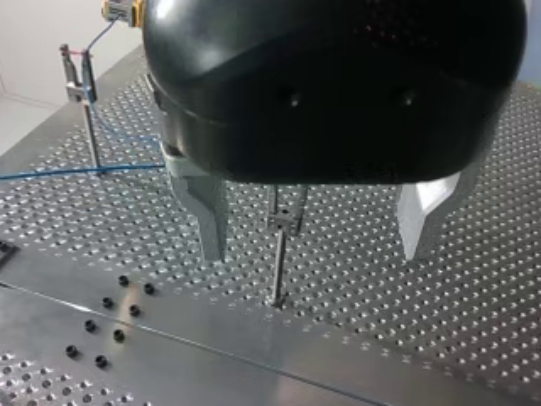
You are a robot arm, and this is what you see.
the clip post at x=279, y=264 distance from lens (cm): 49.6
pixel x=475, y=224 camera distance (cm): 64.6
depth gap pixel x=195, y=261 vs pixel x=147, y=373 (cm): 10.5
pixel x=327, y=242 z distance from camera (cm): 60.4
